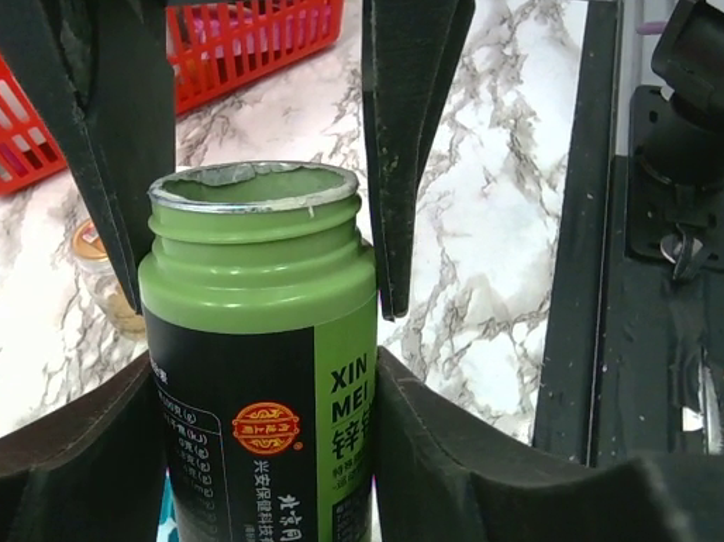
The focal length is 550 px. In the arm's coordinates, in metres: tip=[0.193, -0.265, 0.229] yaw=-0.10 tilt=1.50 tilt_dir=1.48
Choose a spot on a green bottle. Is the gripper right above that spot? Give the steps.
Green bottle: at (258, 271)
Where the gripper would land: (325, 537)
Gap right in the image ≈ 0.006 m, after correcting for the viewing angle (in raw pixels, the point is left of the landing spot)
Gap up in the image ≈ -0.014 m, after correcting for the viewing angle (in raw pixels, the point is above the landing spot)
Image right, in the arm's axes = (cos(yaw), sin(yaw)) = (cos(-0.10), sin(-0.10)) = (0.995, -0.100)
Image up, in the arm's axes = (-sin(yaw), cos(yaw)) = (0.100, 0.995)
Move = gap right * image right + gap up * image up = 0.006 * (0.995, -0.100) + (-0.014) * (0.100, 0.995) = (0.005, -0.015) m
Goal = tip + move = (0.193, -0.265) + (0.005, -0.015) = (0.198, -0.280) m
Length of the move = sqrt(0.005^2 + (-0.015)^2) = 0.016 m
Lined up (within 0.02 m)? 0.016 < 0.02, so yes
